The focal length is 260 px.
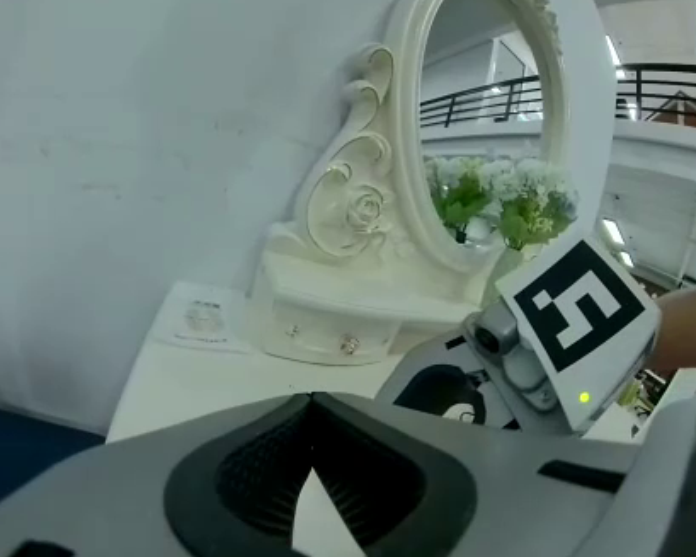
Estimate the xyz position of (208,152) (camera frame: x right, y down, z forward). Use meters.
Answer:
(-0.187, -0.176, 0.298)

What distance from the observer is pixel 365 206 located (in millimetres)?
358

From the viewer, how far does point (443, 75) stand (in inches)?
171.49

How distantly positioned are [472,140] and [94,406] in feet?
18.593

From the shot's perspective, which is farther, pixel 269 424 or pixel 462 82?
pixel 462 82

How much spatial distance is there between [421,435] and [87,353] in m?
0.531

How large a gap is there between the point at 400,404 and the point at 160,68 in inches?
18.46

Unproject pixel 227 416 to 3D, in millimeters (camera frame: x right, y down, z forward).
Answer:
(-42, 51, 80)

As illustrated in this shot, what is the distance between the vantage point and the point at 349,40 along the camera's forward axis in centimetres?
31.2

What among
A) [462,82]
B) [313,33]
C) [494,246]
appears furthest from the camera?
[462,82]

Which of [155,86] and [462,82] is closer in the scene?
[155,86]

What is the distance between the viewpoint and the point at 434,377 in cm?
17.7

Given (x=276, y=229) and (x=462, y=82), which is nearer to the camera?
(x=276, y=229)

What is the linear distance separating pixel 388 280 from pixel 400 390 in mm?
272

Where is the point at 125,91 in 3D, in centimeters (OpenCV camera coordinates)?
(-28.5, -25.4, 21.4)

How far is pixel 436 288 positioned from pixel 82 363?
27.00 inches

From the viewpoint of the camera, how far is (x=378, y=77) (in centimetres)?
31.0

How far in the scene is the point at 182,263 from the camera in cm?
33.1

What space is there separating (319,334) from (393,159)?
271 millimetres

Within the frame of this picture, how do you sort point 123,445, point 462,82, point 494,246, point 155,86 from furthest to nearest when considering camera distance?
1. point 462,82
2. point 494,246
3. point 155,86
4. point 123,445

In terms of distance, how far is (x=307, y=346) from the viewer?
0.283 m

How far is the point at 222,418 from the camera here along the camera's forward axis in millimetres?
78

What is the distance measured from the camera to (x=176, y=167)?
0.285m
